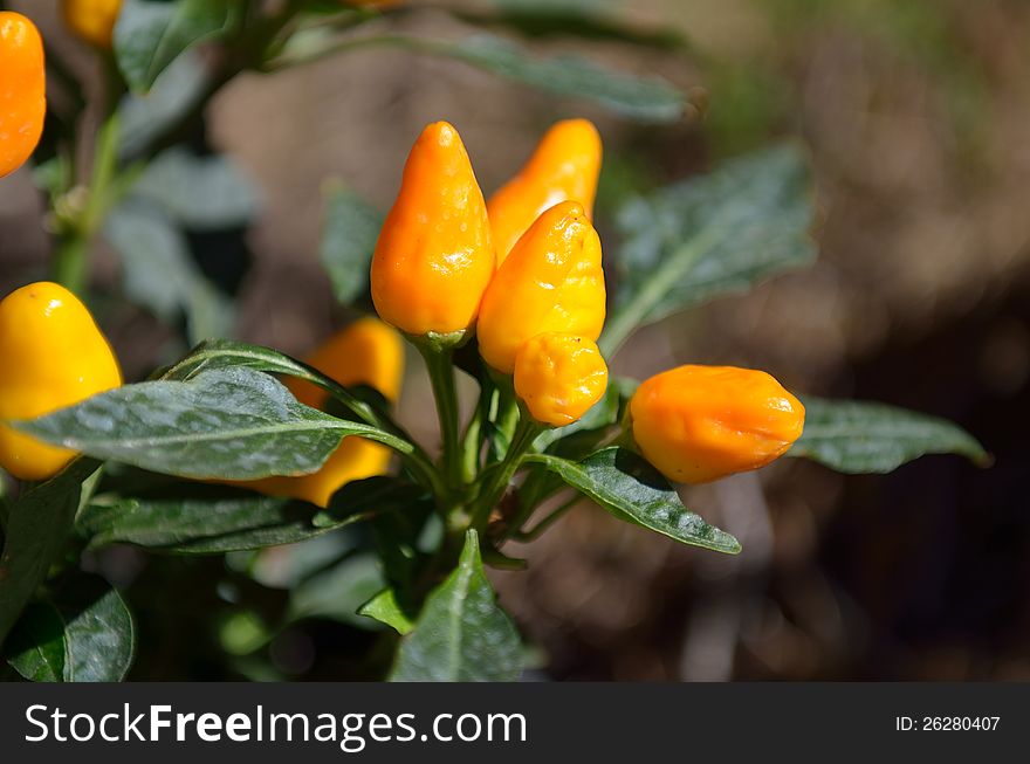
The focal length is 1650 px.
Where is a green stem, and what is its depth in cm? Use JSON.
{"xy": [445, 407], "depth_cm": 22.1}
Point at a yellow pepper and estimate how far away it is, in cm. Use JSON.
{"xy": [434, 241], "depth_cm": 20.3}
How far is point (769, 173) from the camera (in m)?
0.29
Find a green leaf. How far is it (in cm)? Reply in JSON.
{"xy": [204, 427], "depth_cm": 19.4}
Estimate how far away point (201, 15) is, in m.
0.23
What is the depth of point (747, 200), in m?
0.29
